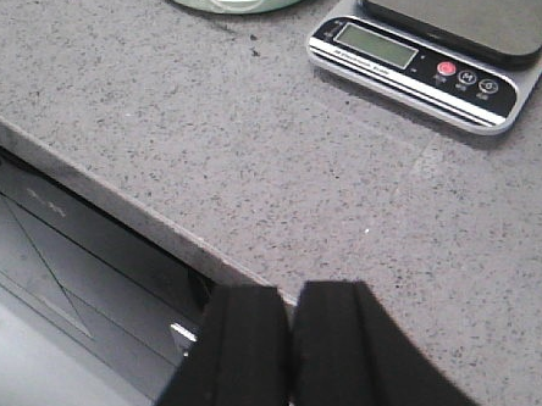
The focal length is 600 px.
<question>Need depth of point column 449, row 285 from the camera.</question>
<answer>0.330 metres</answer>
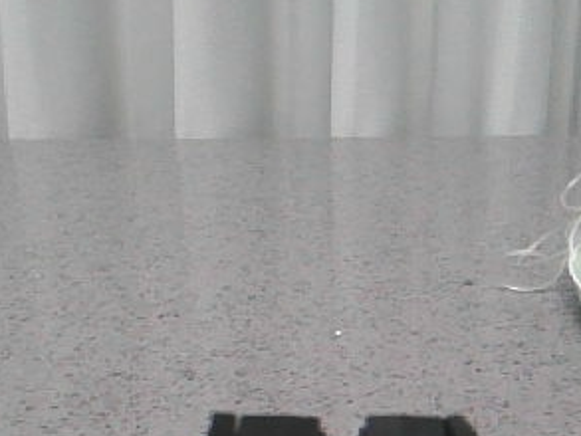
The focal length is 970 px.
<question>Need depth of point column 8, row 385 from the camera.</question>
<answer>0.376 metres</answer>
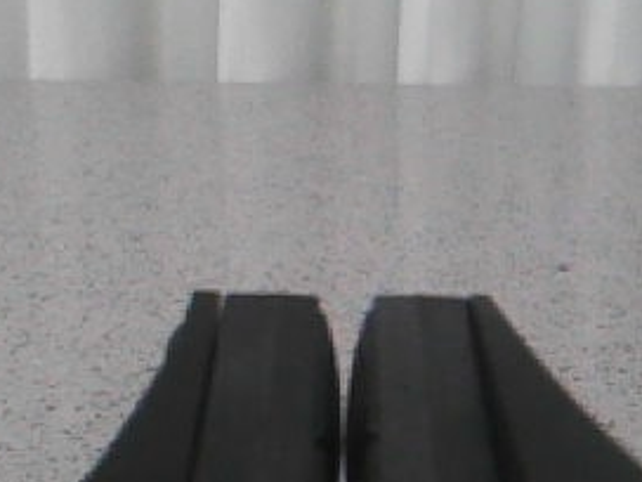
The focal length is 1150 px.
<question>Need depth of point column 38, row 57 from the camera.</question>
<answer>0.799 metres</answer>
